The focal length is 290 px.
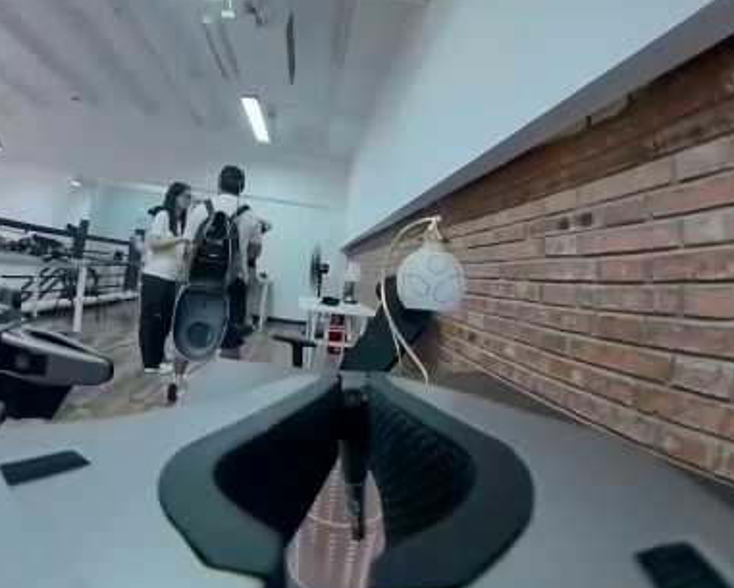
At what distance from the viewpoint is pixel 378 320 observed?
64.60 inches

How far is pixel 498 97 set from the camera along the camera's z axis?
0.696 meters

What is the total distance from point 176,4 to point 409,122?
2795mm

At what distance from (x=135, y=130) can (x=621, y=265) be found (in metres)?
6.735

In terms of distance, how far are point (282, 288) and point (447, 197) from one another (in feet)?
14.057

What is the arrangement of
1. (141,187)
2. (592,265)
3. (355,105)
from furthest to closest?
(141,187) > (355,105) > (592,265)

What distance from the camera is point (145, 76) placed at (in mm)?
2810

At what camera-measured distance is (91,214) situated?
4027 mm

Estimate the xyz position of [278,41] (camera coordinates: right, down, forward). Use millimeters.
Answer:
(-761, -2094, 1810)

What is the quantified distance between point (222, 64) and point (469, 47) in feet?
8.494

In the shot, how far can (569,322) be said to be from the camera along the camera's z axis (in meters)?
0.638

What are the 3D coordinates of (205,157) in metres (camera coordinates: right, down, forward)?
(-2.997, -2.403, 4.487)

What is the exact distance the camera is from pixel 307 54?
243.5cm

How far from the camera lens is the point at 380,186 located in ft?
7.322

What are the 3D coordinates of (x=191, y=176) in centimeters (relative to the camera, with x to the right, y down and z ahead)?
(-322.4, -202.9, 449.5)

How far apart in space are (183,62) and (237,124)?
1727mm

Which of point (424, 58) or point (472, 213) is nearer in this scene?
point (472, 213)

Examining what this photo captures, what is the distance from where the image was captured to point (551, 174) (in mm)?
679

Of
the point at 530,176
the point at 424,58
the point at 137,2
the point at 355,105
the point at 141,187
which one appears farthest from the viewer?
the point at 141,187

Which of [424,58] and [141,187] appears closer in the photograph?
[424,58]

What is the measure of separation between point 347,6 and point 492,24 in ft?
6.582

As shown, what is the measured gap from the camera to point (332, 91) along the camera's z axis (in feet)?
10.182

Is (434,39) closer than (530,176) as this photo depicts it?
No
